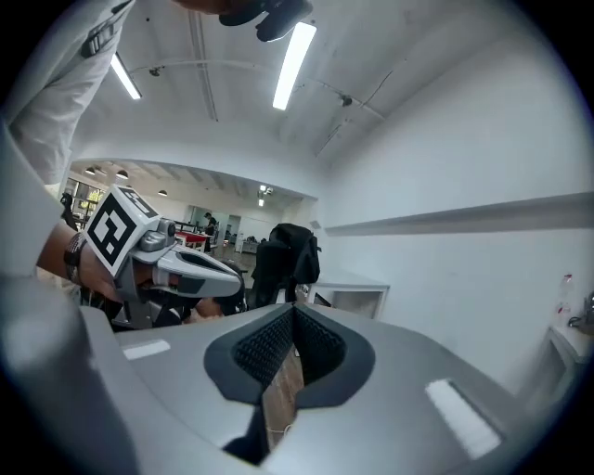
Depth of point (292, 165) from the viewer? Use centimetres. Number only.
294.0
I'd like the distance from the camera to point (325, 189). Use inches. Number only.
124.0
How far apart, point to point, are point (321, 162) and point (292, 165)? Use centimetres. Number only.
73.7
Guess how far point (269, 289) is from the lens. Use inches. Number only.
44.2
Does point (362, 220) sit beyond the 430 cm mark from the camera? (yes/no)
no
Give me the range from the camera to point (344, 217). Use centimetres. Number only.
230.0
